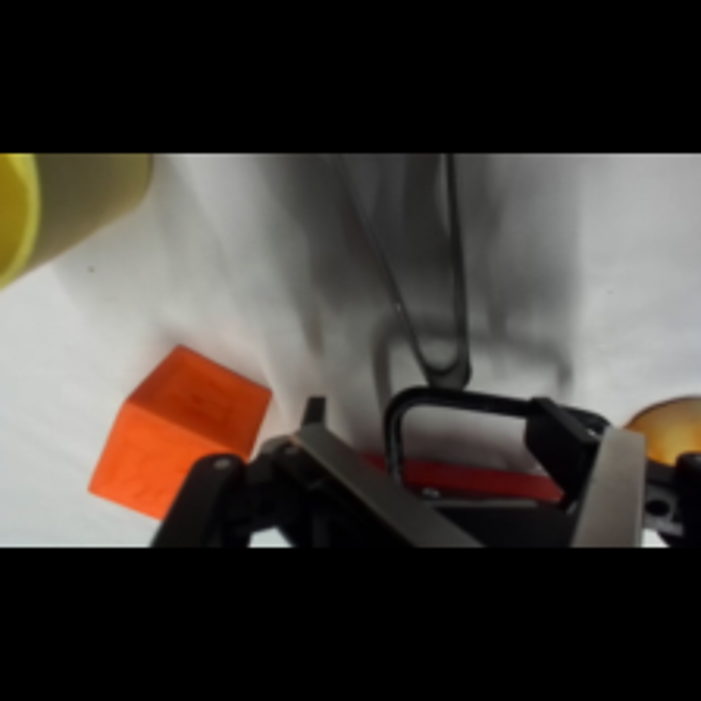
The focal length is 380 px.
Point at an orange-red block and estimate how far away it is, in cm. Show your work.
Pixel: (192, 408)
Endpoints: (146, 512), (219, 367)
Apparent span = √((219 − 146)² + (512 − 367)²) = 162 px
Actual span ≈ 7.5 cm
Distance from the camera = focal length × actual span / apparent span = 380 × 7.5 / 162 = 17.6 cm
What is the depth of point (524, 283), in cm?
18.1
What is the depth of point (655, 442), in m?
0.203
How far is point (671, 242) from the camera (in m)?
0.172
